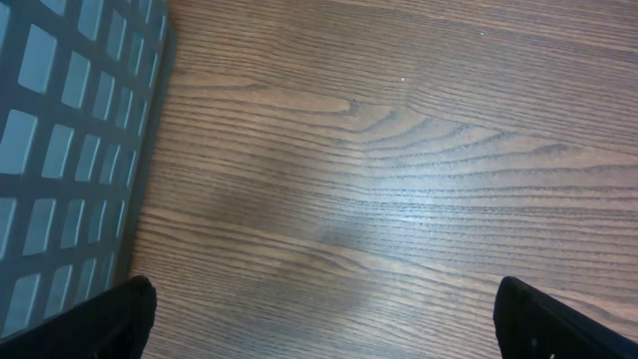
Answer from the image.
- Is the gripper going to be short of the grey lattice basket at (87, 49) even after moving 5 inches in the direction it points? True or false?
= false
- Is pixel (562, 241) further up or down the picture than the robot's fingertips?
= up
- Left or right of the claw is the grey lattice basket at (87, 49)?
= left
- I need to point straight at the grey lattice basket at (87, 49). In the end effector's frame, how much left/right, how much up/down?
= left: 4.7 inches / up: 2.4 inches
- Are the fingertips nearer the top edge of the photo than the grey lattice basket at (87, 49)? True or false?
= false
